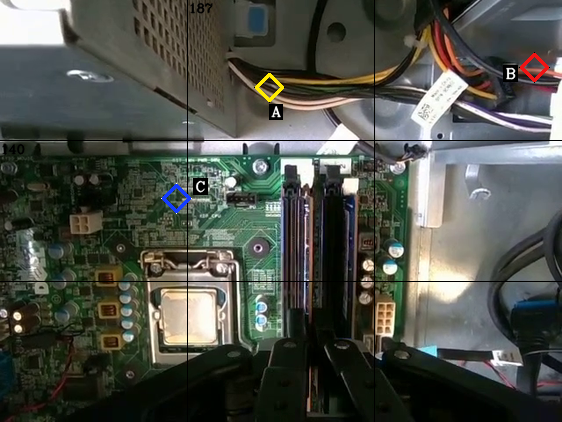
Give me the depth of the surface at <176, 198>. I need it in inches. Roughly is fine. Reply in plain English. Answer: Estimated at 7 inches.
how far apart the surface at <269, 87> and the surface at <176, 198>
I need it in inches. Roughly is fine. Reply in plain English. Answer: 3 inches or so.
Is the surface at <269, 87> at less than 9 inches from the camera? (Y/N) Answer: Y
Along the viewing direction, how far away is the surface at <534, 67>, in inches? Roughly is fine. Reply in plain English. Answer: The camera is 7 inches from the surface at <534, 67>.
